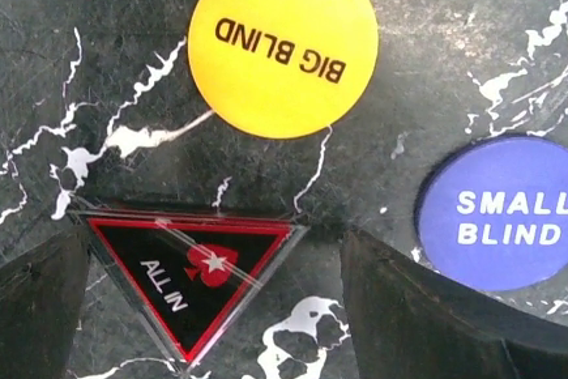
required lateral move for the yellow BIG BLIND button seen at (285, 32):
right
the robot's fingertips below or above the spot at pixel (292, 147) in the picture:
below
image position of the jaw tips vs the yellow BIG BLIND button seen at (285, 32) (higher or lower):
lower
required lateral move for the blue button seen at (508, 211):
right
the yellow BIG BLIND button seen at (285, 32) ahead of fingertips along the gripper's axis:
1.1 inches
